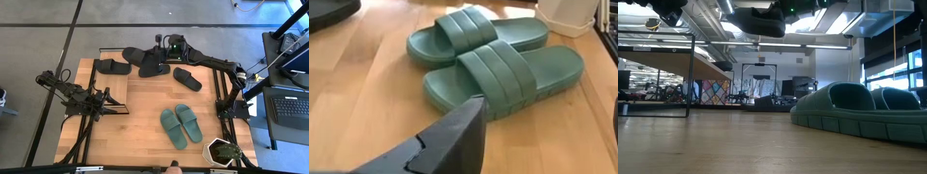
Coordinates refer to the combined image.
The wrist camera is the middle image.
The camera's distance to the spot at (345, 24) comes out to 580 mm.
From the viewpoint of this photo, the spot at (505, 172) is 375 mm away.
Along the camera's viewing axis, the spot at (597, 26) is 693 mm out.
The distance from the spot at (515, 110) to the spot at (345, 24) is 329 mm.
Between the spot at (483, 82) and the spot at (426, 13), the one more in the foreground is the spot at (483, 82).
